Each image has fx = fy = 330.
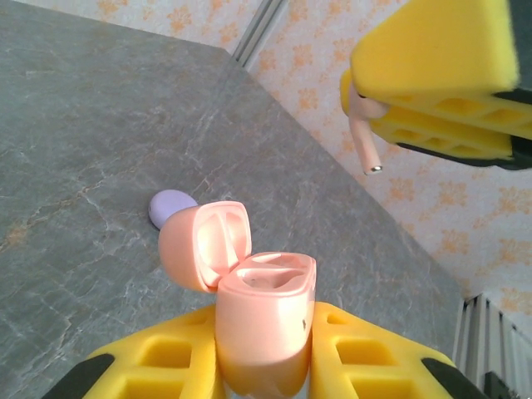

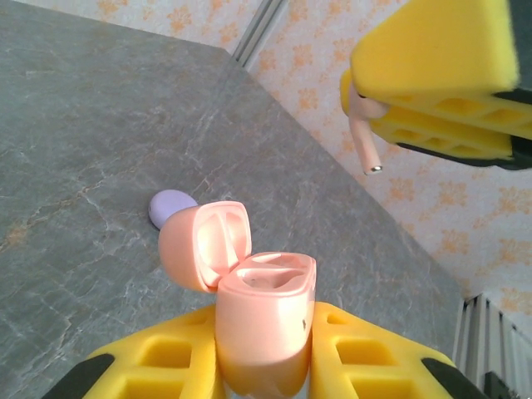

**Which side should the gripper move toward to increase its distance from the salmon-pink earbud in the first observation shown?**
left

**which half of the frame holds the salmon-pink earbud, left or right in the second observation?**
right

